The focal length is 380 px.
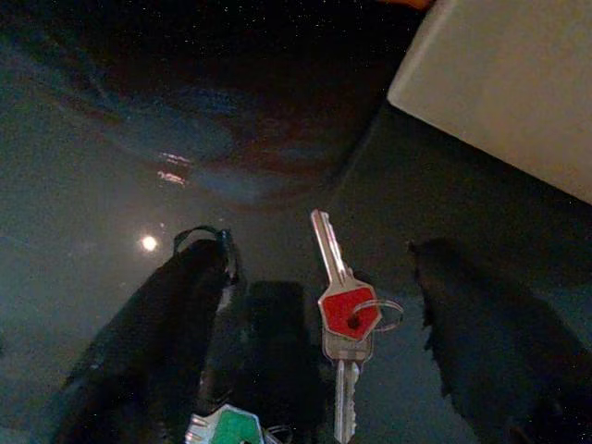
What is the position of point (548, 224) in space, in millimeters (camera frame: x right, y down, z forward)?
(94, 2, 136)

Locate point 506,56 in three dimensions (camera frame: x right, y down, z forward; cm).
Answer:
(5.4, -4.1, 9.3)

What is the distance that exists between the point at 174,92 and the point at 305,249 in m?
0.08

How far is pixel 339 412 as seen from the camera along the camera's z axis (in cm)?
11.5

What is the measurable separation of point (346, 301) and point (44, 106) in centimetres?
12.8

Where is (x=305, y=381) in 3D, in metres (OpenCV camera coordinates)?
(0.004, 0.054, 0.123)

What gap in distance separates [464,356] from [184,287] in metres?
0.06

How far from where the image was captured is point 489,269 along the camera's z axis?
0.267ft

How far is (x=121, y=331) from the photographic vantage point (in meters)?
0.07

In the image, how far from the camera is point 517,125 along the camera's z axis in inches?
4.39

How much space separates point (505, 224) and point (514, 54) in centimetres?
6.5

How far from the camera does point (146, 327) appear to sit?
0.07 meters

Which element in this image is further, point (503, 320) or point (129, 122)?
point (129, 122)

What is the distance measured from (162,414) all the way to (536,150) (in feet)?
0.41

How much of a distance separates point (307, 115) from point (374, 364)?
91mm

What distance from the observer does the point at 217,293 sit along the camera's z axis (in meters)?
0.09

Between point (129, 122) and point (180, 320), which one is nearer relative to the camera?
point (180, 320)

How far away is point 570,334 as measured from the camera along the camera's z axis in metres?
0.06

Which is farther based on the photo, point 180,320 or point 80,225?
point 80,225

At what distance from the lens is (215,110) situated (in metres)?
0.14

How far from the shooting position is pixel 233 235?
130 mm
